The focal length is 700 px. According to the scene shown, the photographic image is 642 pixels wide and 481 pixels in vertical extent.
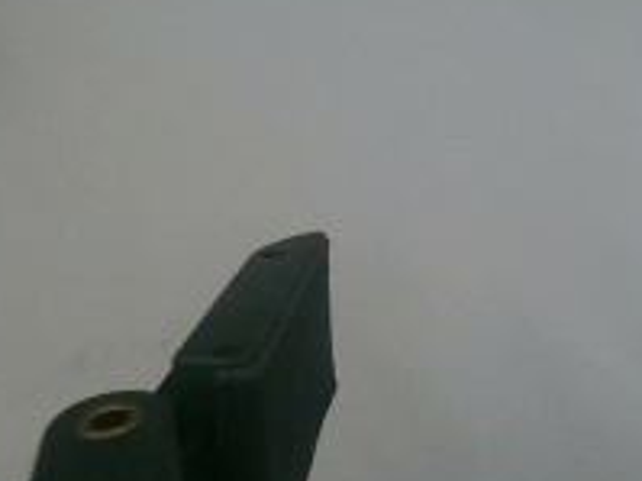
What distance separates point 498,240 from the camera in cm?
22.7

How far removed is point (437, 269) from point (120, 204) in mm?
108

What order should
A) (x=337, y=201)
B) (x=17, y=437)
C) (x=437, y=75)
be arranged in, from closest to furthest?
(x=17, y=437), (x=337, y=201), (x=437, y=75)

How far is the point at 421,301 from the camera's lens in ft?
0.70

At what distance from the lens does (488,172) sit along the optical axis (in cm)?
24.7

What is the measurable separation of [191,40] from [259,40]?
0.093 feet

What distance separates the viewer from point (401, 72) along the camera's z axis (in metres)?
0.29

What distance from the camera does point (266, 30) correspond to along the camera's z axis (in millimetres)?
311

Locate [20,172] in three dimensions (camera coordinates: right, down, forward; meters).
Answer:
(-0.102, -0.023, 0.261)

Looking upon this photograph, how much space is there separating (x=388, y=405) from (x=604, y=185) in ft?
0.38

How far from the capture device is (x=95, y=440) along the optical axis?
6.7 centimetres

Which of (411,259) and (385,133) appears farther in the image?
(385,133)

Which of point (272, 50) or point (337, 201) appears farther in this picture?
point (272, 50)

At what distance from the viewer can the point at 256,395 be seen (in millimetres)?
71

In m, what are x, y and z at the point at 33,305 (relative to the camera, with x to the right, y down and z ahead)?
(-0.083, 0.019, 0.223)

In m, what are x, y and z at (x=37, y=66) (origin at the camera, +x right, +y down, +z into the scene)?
(-0.112, -0.070, 0.301)

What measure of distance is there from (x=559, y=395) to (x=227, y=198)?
0.418 ft

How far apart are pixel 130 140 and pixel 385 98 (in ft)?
0.32

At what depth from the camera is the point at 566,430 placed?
18.2cm

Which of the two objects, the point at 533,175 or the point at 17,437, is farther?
the point at 533,175

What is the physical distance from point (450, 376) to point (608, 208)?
88 mm

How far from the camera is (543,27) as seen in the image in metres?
0.30

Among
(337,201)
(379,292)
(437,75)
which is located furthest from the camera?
(437,75)
